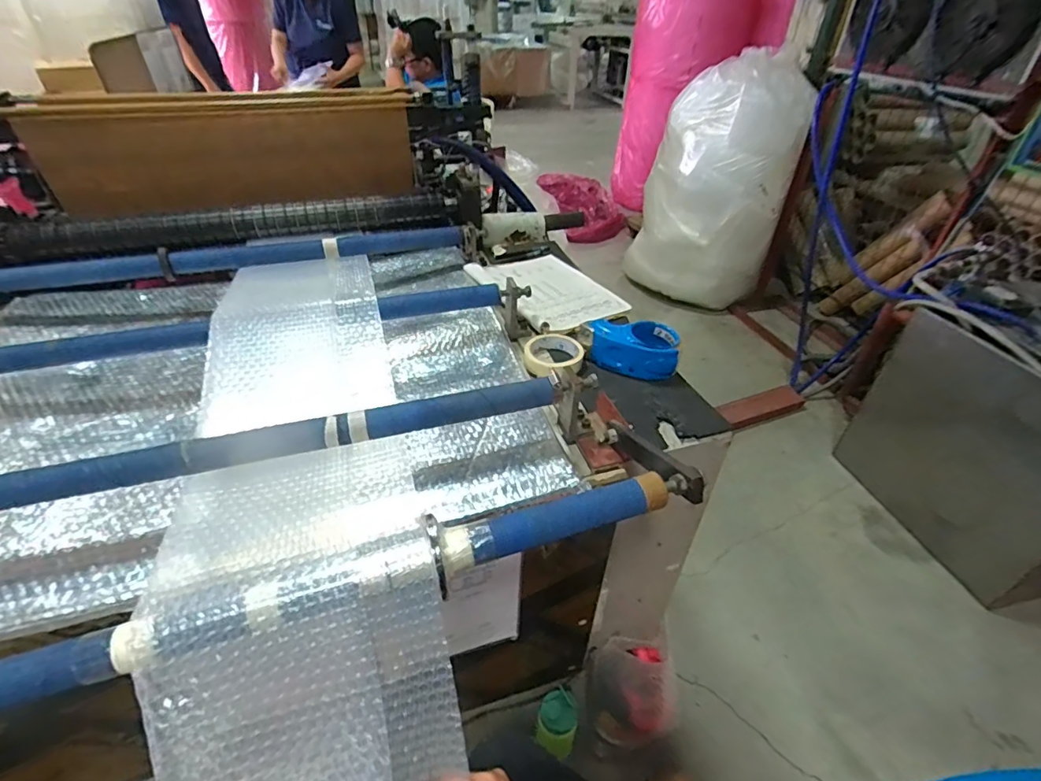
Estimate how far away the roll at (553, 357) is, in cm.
82.9
